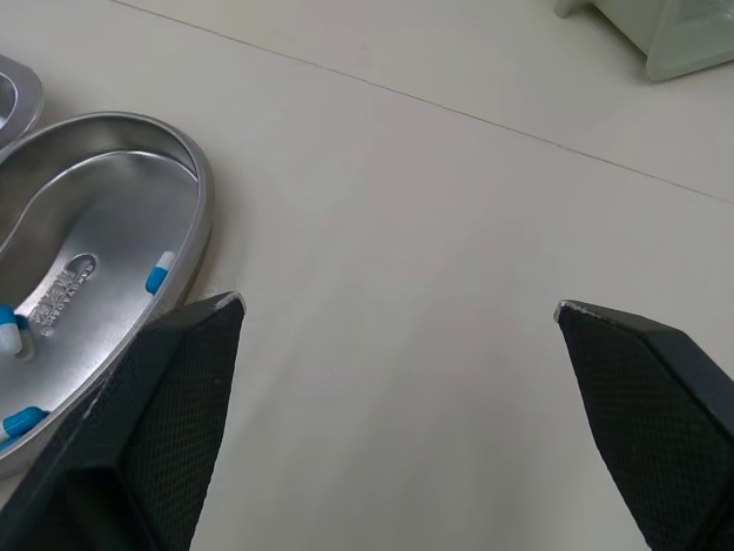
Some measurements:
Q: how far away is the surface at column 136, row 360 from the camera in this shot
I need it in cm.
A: 6.4
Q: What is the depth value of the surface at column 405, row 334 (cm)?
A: 17.7
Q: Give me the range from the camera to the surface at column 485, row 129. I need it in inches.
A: 9.3
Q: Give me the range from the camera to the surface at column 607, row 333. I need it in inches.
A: 3.2
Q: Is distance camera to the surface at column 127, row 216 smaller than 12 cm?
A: No
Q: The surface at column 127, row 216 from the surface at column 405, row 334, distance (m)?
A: 0.144
